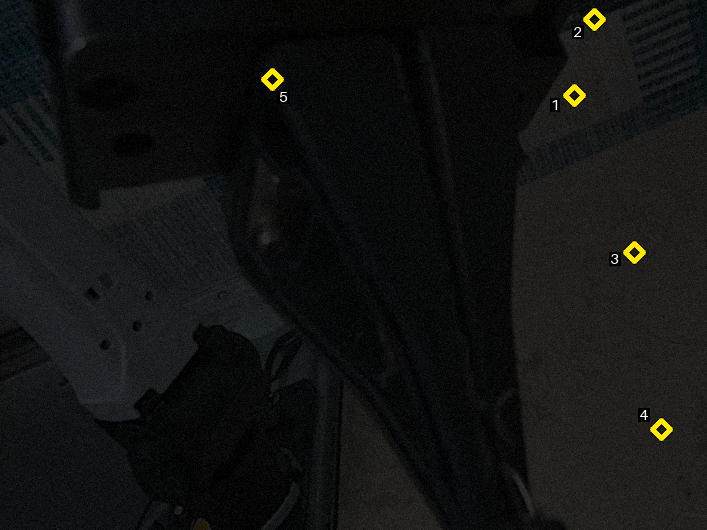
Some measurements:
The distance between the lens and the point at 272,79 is eleven centimetres.
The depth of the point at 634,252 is fifty-five centimetres.
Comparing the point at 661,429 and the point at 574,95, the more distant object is the point at 574,95.
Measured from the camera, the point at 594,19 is sixty-six centimetres away.
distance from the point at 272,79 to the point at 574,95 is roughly sixty-six centimetres
